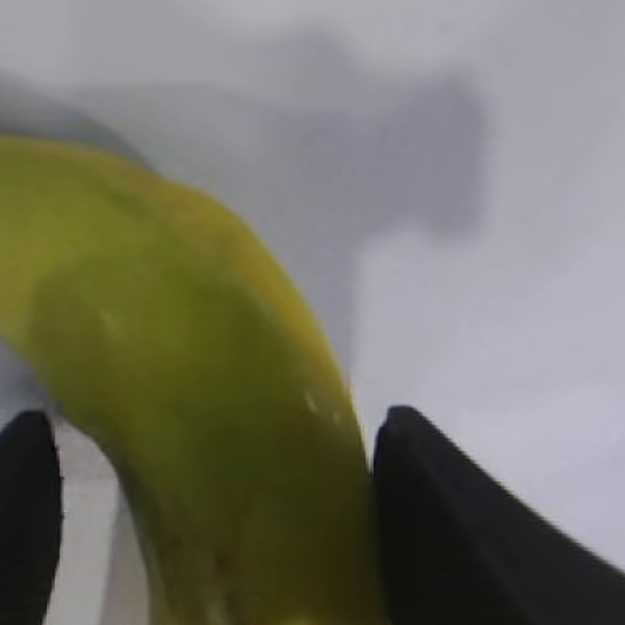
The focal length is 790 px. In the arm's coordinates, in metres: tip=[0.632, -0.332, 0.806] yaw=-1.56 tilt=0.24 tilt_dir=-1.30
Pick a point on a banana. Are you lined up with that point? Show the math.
Banana: at (187, 395)
Spot straight below the gripper: (212, 431)
Offset right in the image ≈ -0.009 m
Offset up in the image ≈ 0.020 m
Image right, in the arm's axes = (cos(yaw), sin(yaw)) = (cos(-1.56), sin(-1.56)) = (0.011, -1.000)
Image up, in the arm's axes = (-sin(yaw), cos(yaw)) = (1.000, 0.011)
Move = offset right × image right + offset up × image up = -0.009 × (0.011, -1.000) + 0.020 × (1.000, 0.011) = (0.020, 0.009) m
New position = tip + move = (0.632, -0.332) + (0.020, 0.009) = (0.652, -0.323) m
Length of the move = √(0.020² + 0.009²) = 0.022 m
Lined up (within 0.02 m)? 0.022 ≥ 0.02, so no
